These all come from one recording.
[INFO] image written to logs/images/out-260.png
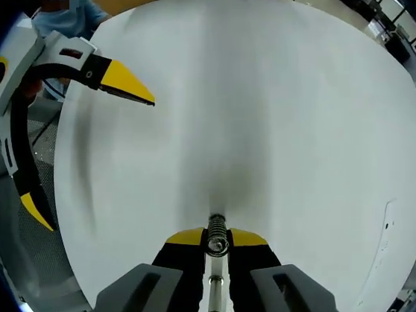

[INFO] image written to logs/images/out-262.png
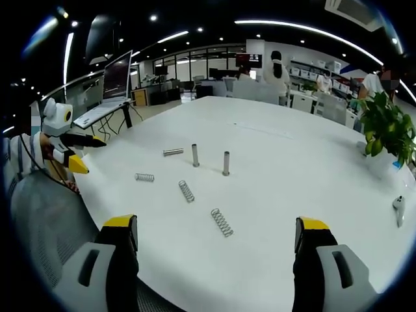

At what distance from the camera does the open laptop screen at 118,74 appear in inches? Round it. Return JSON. {"value_in": 18}
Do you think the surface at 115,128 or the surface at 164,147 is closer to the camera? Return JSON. {"value": "surface at 164,147"}
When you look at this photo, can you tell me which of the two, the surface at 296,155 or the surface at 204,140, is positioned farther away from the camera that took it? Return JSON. {"value": "surface at 204,140"}
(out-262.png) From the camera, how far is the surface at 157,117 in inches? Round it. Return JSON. {"value_in": 28}
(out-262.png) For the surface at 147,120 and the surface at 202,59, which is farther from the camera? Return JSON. {"value": "surface at 202,59"}
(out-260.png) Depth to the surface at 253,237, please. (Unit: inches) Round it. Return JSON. {"value_in": 3}
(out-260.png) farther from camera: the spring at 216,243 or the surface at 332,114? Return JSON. {"value": "surface at 332,114"}
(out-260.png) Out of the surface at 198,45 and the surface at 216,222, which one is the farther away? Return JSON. {"value": "surface at 198,45"}
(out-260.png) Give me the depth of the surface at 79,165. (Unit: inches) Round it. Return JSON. {"value_in": 7}
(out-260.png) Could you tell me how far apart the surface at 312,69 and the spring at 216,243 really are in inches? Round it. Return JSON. {"value_in": 9}
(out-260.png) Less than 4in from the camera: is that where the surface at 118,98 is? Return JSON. {"value": false}
